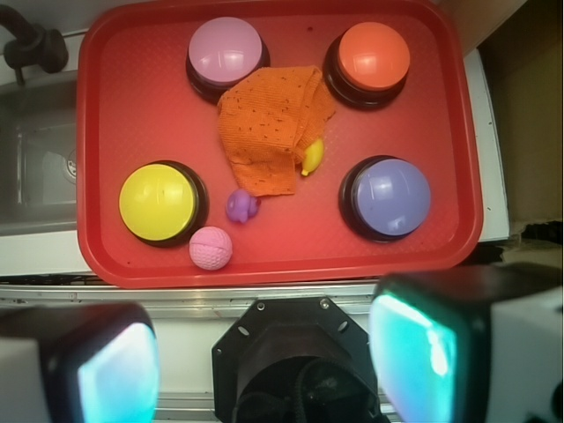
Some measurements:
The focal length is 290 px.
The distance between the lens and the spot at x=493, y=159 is 316mm.
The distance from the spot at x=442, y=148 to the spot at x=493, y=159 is 71mm.
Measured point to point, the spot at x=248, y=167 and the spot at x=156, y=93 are 135mm apart.
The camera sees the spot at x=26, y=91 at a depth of 322mm.
